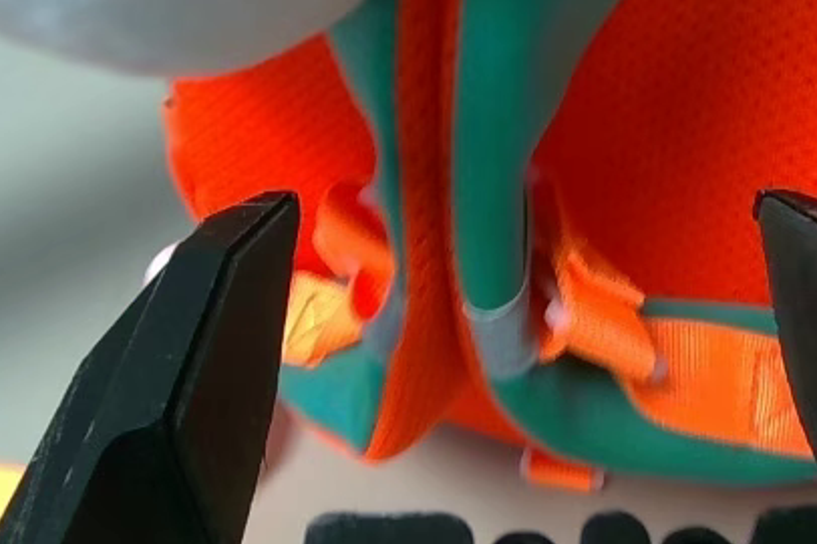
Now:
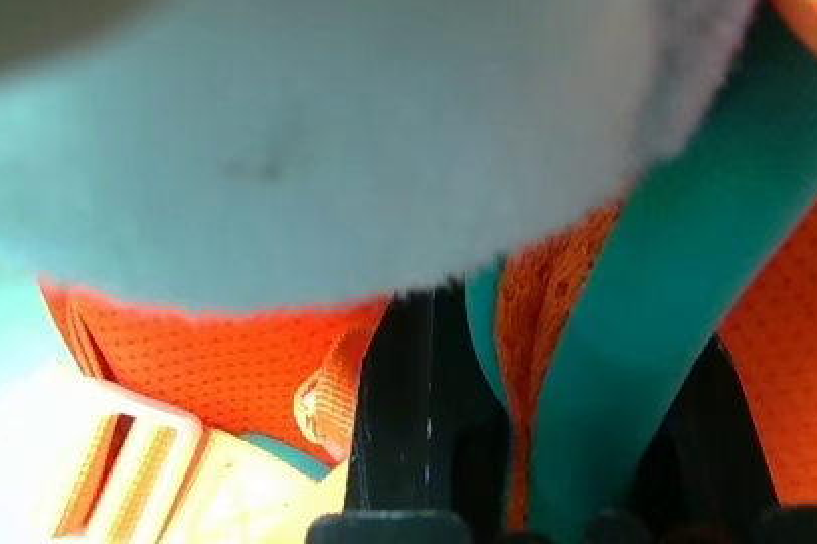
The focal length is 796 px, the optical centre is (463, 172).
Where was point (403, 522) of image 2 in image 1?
on the gripper
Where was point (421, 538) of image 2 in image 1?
on the gripper
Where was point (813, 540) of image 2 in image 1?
on the gripper
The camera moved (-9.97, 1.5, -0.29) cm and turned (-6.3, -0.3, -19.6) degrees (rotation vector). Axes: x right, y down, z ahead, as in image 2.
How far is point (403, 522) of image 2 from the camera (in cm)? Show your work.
Match in image 1: it moves with the camera, so can't triangulate
Depth by eye ~ 6.7 cm
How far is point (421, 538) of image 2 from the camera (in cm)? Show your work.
Match in image 1: it moves with the camera, so can't triangulate
Depth by eye ~ 6.6 cm
